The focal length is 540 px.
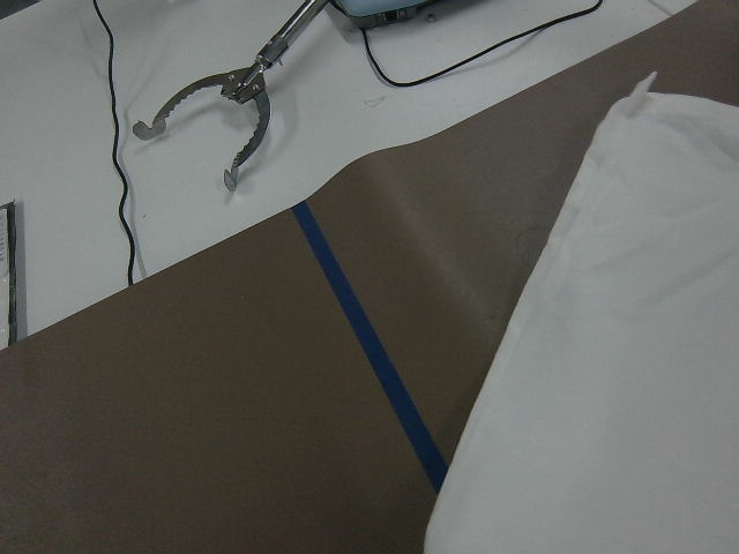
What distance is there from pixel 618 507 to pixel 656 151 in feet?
0.665

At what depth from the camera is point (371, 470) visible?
25.4 cm

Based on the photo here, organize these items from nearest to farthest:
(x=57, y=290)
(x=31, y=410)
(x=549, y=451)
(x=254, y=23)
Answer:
(x=549, y=451)
(x=31, y=410)
(x=57, y=290)
(x=254, y=23)

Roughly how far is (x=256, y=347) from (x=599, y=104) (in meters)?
0.260

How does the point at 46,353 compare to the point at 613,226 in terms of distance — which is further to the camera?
the point at 46,353

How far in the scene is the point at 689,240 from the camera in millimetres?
281

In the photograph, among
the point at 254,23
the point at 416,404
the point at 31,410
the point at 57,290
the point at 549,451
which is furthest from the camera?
the point at 254,23

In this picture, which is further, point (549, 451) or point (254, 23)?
point (254, 23)

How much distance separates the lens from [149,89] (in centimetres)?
62.0

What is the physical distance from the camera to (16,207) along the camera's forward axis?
56.2cm

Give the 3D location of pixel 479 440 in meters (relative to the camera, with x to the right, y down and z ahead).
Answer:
(0.051, 0.075, 0.251)

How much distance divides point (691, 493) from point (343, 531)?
5.87 inches

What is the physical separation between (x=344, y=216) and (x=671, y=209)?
185mm

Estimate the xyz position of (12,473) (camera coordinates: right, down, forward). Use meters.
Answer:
(-0.194, 0.105, 0.290)

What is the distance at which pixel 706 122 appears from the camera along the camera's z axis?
318mm

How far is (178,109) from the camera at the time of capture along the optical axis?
590 millimetres

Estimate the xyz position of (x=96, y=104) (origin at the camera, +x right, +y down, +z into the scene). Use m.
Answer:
(-0.320, -0.205, 0.626)

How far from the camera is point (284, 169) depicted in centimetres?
51.3

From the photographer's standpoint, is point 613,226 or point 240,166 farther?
point 240,166

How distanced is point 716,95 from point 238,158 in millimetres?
385

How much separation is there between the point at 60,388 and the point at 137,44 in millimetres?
520

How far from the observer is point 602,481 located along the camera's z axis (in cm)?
23.2

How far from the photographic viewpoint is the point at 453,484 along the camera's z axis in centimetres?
24.2
